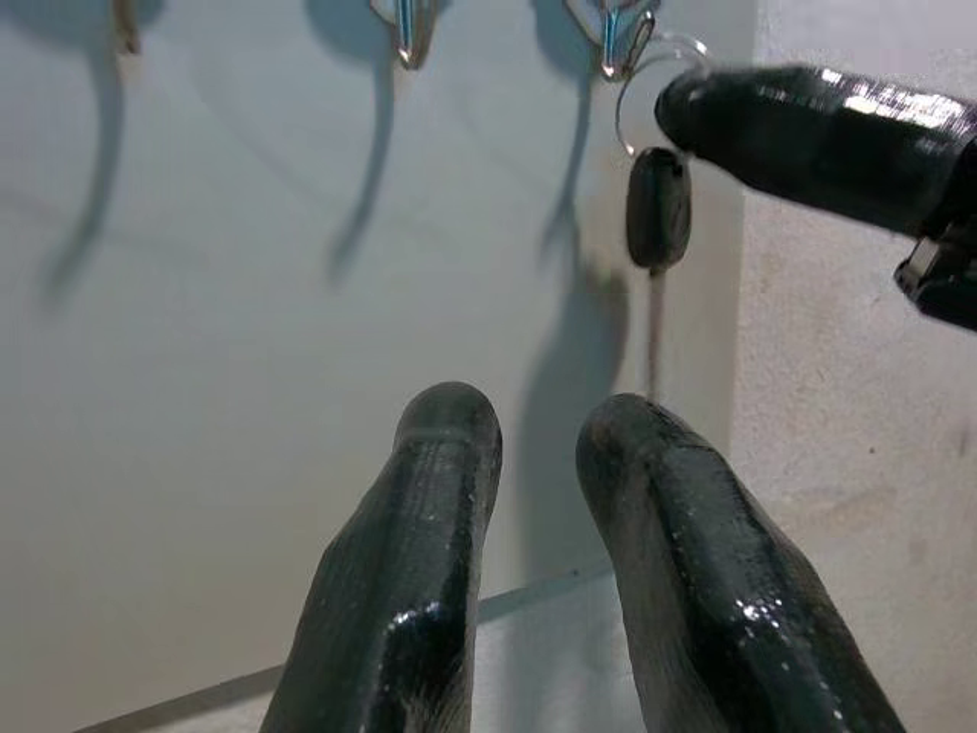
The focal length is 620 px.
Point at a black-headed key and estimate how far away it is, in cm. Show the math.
Location: (657, 205)
Endpoints: (626, 212), (690, 212)
Span in pixels = 690 - 626 = 64 px
Real span ≈ 1.8 cm
Depth = focal length · real span / span in pixels = 620 · 1.8 / 64 = 17.4 cm
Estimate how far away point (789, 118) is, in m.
0.14
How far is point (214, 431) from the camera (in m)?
0.16
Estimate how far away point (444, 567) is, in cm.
6.2
